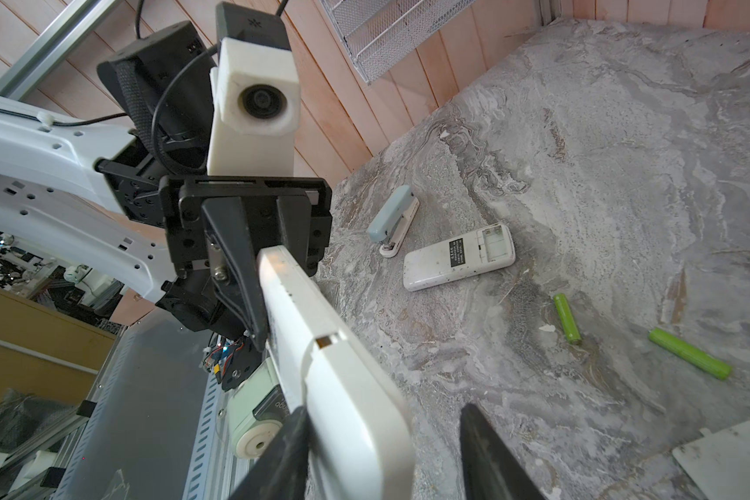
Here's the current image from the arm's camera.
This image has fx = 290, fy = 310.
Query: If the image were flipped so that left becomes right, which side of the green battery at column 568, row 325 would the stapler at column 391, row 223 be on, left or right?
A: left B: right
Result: B
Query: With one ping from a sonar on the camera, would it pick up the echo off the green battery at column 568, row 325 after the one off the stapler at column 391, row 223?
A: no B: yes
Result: A
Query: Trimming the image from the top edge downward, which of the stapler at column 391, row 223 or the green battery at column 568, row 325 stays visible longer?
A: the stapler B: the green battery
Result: B
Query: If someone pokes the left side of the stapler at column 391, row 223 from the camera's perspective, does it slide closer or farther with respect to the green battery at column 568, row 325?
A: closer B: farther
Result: A
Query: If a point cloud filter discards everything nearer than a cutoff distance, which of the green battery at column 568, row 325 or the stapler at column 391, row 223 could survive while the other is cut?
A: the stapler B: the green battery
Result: A
